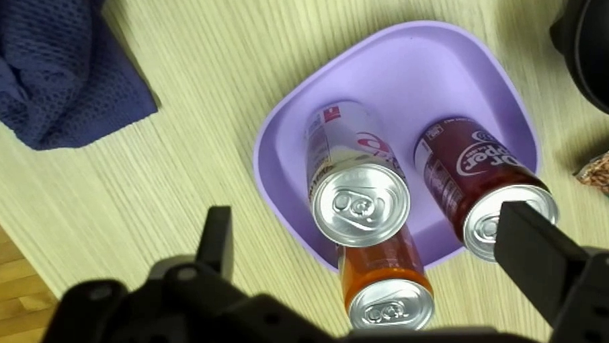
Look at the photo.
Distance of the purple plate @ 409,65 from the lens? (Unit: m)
0.345
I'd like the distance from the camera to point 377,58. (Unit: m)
0.340
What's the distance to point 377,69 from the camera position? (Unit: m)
0.344
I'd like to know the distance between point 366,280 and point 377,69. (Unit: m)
0.143
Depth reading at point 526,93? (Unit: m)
0.365
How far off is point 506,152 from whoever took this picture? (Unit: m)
0.314
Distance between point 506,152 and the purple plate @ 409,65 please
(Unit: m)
0.087
